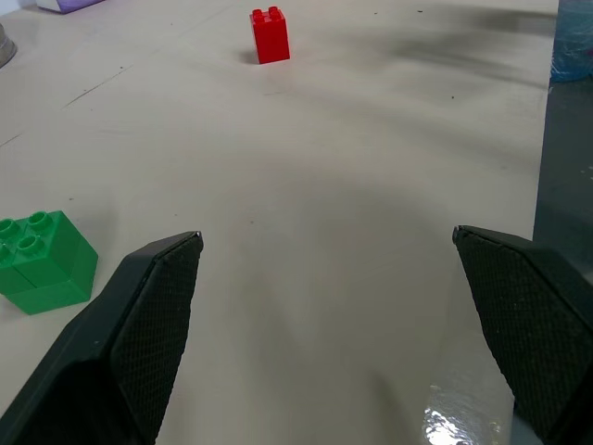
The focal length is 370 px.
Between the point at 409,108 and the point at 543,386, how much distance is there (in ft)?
0.81

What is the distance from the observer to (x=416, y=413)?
0.453 ft

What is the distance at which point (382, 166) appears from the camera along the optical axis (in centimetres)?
23.7

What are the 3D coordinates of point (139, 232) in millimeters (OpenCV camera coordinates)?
(-95, 6, 220)

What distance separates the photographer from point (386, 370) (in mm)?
149

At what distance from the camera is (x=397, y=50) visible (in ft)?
1.15

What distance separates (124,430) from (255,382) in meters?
0.09

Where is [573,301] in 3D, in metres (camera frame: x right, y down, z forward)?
(0.047, 0.014, 0.061)

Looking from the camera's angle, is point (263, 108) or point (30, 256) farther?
point (263, 108)

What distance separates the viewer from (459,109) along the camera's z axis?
272 mm

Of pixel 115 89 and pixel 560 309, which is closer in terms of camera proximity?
pixel 560 309

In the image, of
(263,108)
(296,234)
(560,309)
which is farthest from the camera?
(263,108)

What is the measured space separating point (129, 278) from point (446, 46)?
0.37 meters

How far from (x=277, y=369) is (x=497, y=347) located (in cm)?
9.5

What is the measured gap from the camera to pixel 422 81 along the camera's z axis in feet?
1.00

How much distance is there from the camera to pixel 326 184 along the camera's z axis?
0.23 meters

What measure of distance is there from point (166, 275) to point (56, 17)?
0.69 m

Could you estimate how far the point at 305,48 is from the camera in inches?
14.74

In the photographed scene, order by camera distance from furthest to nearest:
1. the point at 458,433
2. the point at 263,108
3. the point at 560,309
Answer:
the point at 263,108
the point at 458,433
the point at 560,309

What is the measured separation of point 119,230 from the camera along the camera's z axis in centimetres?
22.3

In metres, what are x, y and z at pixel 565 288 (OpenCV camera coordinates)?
(0.048, 0.012, 0.064)

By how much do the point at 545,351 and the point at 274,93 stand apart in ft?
0.96
